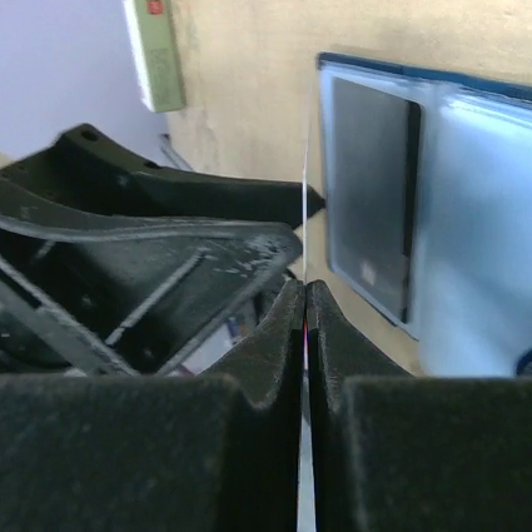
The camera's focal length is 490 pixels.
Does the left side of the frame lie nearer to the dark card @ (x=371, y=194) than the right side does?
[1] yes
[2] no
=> [2] no
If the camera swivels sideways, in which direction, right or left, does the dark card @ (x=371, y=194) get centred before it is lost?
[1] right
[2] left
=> [1] right
